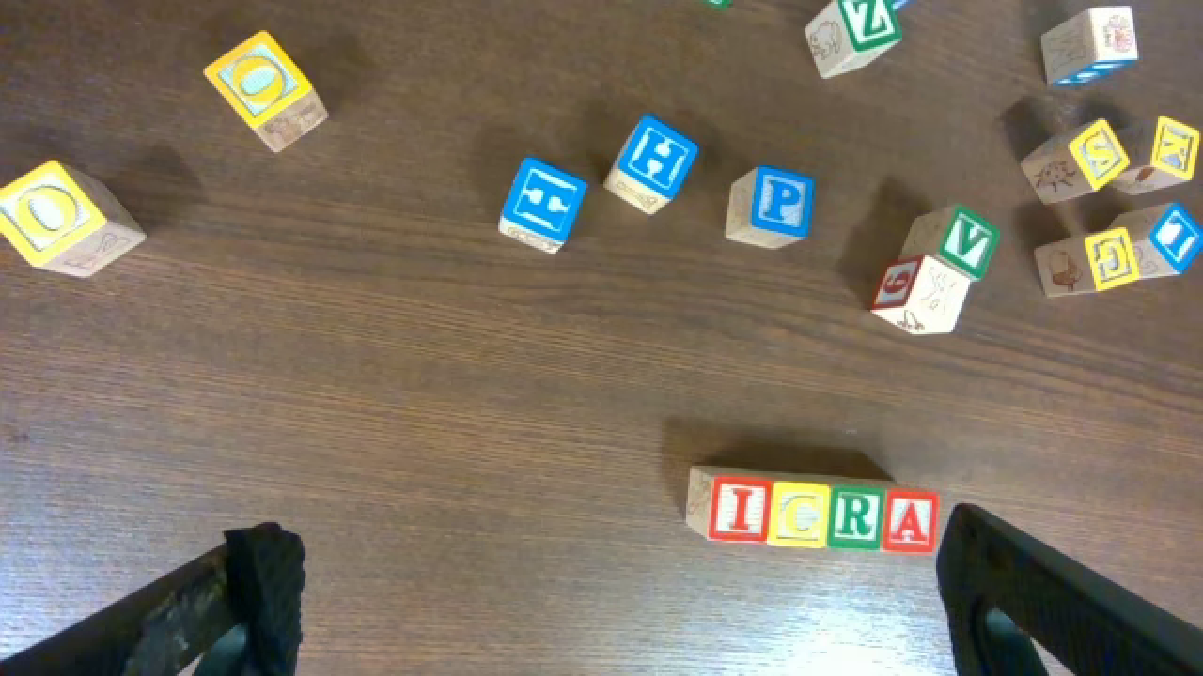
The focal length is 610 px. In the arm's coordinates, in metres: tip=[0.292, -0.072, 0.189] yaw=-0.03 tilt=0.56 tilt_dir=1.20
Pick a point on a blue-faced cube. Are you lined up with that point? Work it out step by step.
Blue-faced cube: pixel (658, 156)
Going straight down, the gripper lands at: (513, 437)
Error right in the picture ≈ 0.061 m
Error up in the picture ≈ 0.130 m
Picture right, in the arm's axes = (cos(yaw), sin(yaw)) = (cos(-0.03), sin(-0.03)) = (1.000, -0.030)
Picture up, in the arm's axes = (-sin(yaw), cos(yaw)) = (0.030, 1.000)
Move = error right × picture right + error up × picture up = 0.061 × (1.000, -0.030) + 0.130 × (0.030, 1.000) = (0.065, 0.128) m
Goal = tip + move = (0.292, -0.072) + (0.065, 0.128) = (0.357, 0.056) m
Distance to move = √(0.065² + 0.128²) = 0.144 m
Lined up (within 0.02 m)? 0.144 ≥ 0.02, so no
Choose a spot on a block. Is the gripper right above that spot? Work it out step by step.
Block: pixel (265, 87)
Going straight down, the gripper lands at: (513, 437)
Error right in the picture ≈ -0.104 m
Error up in the picture ≈ 0.145 m
Picture right, in the arm's axes = (cos(yaw), sin(yaw)) = (cos(-0.03), sin(-0.03)) = (1.000, -0.030)
Picture up, in the arm's axes = (-sin(yaw), cos(yaw)) = (0.030, 1.000)
Move = error right × picture right + error up × picture up = -0.104 × (1.000, -0.030) + 0.145 × (0.030, 1.000) = (-0.100, 0.148) m
Goal = tip + move = (0.292, -0.072) + (-0.100, 0.148) = (0.192, 0.076) m
Distance to move = √((-0.100)² + 0.148²) = 0.179 m
Lined up (within 0.02 m)? 0.179 ≥ 0.02, so no
